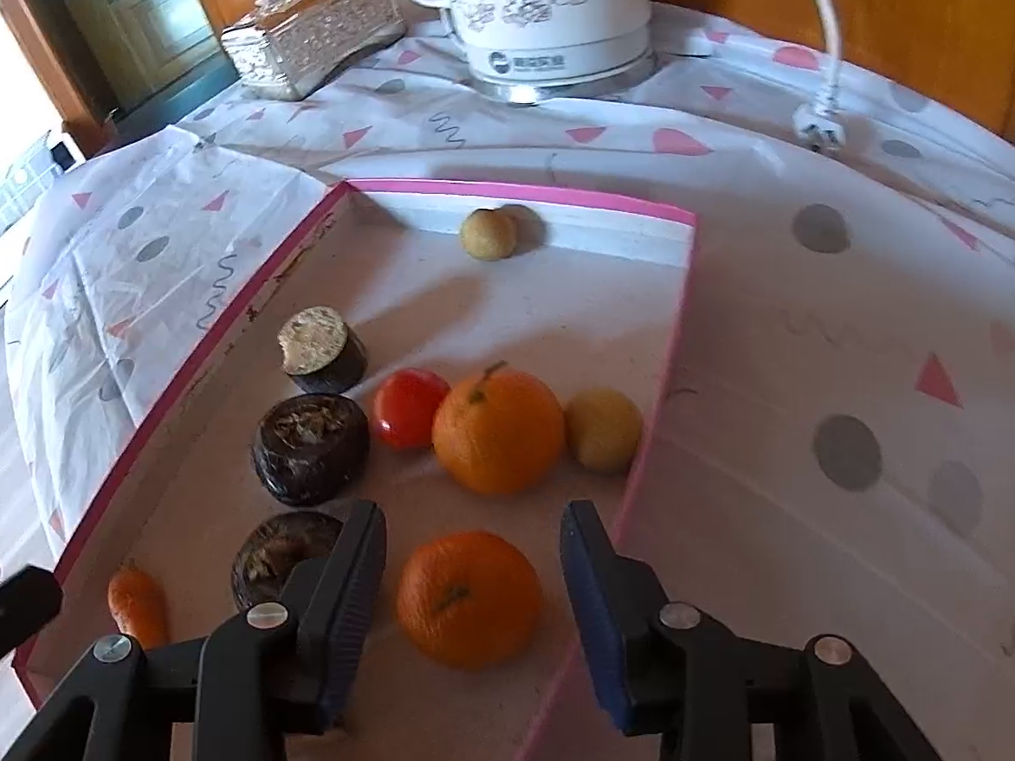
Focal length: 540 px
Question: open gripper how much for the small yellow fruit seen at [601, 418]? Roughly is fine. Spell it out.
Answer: twenty-four millimetres

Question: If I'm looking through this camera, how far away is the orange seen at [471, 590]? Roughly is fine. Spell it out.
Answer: one hundred twenty-three millimetres

